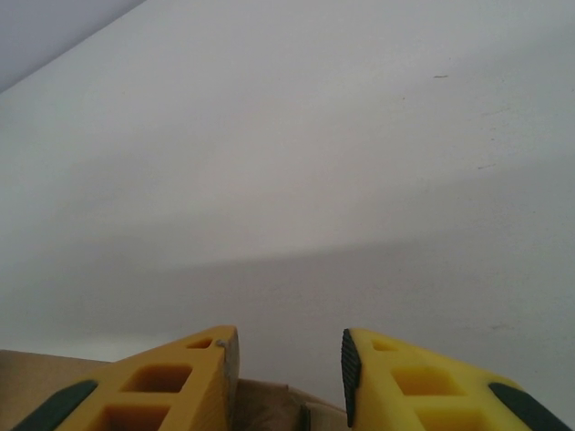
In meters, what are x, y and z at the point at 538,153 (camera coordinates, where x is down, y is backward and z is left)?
(-0.030, -0.172, -0.123)

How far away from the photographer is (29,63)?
597 millimetres

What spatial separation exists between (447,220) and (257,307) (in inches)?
4.70

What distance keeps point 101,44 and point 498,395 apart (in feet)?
2.044

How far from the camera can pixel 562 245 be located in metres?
0.153

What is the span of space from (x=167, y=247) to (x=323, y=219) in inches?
5.22

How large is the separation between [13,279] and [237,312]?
305mm

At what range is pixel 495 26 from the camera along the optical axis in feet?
0.692

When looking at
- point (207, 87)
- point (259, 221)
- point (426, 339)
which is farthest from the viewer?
point (207, 87)

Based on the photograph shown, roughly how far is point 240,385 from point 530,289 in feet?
0.431

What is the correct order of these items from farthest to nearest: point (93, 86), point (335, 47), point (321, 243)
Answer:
point (93, 86) → point (335, 47) → point (321, 243)

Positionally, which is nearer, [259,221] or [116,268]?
[259,221]

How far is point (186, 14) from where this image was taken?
42.2cm

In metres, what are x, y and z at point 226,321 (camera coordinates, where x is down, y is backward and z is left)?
(0.067, -0.224, 0.038)

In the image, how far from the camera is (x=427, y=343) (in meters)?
0.164

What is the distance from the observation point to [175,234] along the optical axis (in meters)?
0.279

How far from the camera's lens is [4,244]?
422mm

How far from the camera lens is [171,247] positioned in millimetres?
276

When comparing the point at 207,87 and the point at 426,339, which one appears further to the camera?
the point at 207,87

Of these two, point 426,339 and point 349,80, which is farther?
point 349,80

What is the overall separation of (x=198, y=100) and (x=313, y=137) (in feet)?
0.482

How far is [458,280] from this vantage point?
16.8 cm

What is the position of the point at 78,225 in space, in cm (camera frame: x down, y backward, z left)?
(1.0, -35.6, 20.9)
